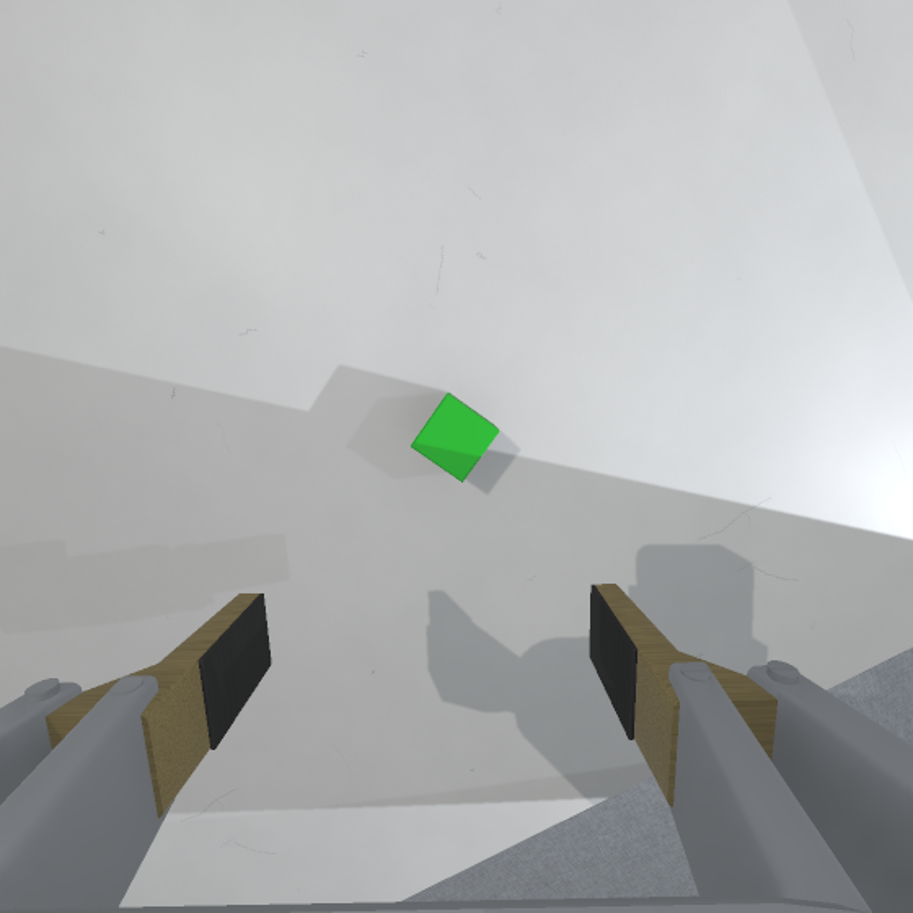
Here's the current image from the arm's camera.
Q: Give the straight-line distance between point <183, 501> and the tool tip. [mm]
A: 155 millimeters
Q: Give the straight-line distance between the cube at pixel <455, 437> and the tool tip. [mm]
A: 80 millimeters
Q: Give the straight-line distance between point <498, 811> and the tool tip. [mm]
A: 193 millimeters
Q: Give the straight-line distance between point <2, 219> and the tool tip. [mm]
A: 249 millimeters
